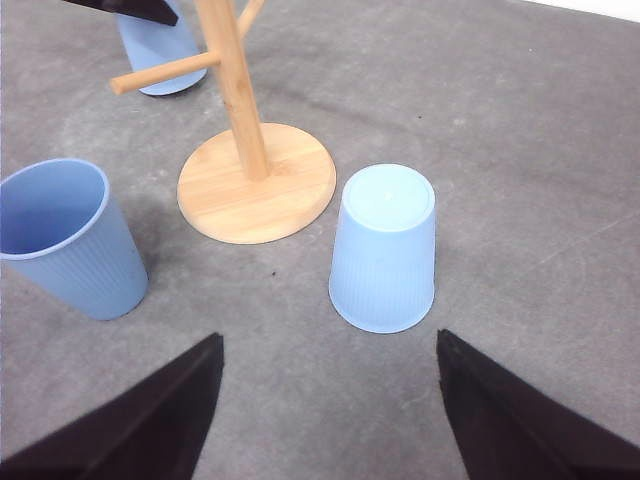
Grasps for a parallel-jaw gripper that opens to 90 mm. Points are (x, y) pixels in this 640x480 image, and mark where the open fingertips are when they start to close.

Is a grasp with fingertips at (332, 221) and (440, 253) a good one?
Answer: Yes

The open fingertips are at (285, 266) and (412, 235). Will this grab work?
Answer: No

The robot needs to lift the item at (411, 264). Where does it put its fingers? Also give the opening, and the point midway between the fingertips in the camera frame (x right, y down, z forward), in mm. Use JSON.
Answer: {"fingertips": [[323, 231], [450, 243]], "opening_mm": 84, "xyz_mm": [38, -1, 298]}

